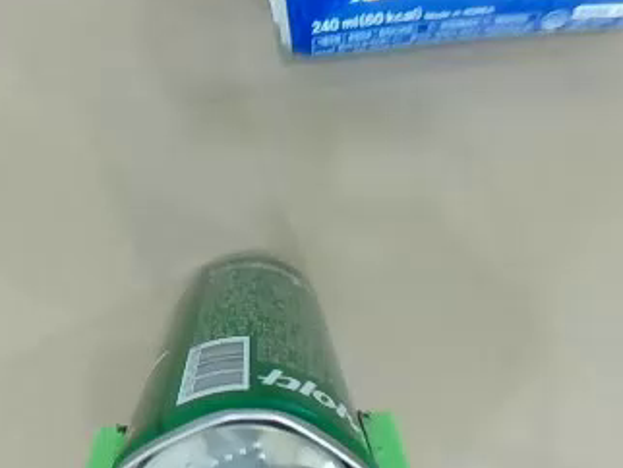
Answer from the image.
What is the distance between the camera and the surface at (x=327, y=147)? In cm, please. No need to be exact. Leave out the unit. 24
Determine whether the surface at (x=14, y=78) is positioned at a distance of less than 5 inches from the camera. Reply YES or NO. NO
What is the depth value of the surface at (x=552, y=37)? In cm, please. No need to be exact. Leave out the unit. 24
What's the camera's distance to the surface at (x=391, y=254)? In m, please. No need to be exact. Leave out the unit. 0.25
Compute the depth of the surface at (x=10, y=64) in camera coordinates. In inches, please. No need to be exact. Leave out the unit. 9
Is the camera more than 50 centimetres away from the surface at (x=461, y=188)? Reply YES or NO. NO
